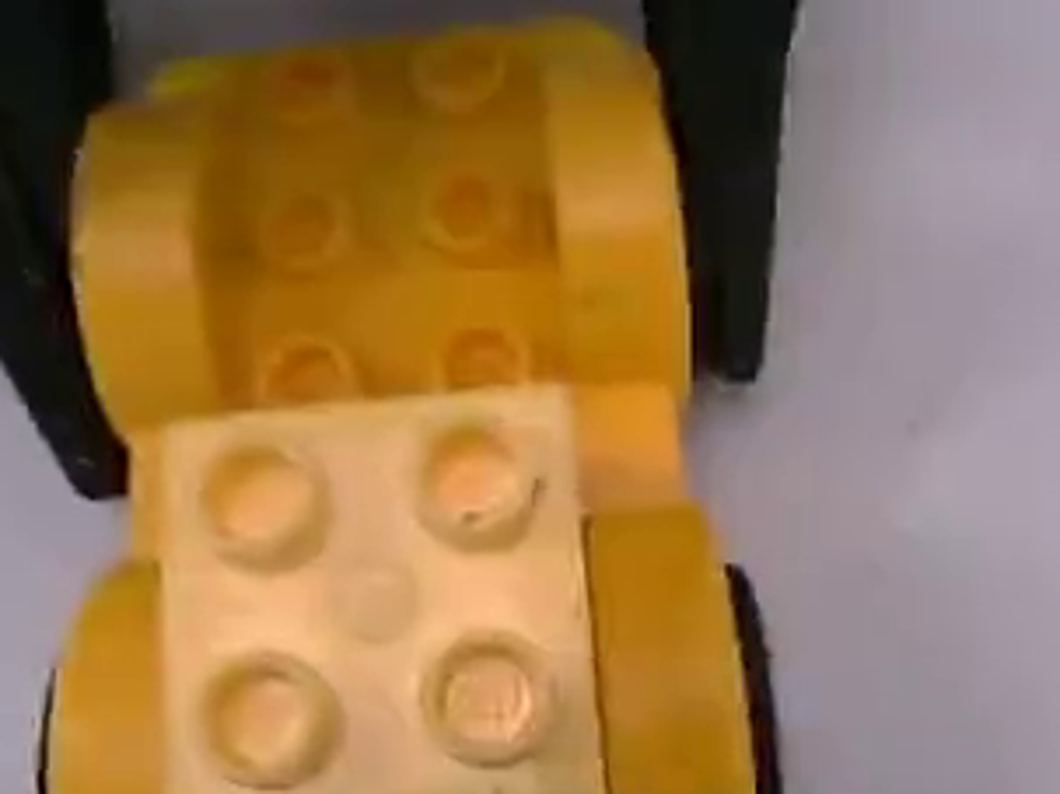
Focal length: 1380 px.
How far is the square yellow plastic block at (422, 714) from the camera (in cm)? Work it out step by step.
Real span ≈ 3.2 cm
Endpoints: (169, 735), (591, 701)
Apparent span = √((591 − 169)² + (735 − 701)²) = 423 px
Depth = focal length × real span / apparent span = 1380 × 3.2 / 423 = 10.4 cm
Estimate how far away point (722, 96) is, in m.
0.122
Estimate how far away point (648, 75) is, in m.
0.127
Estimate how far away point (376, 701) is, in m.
0.102
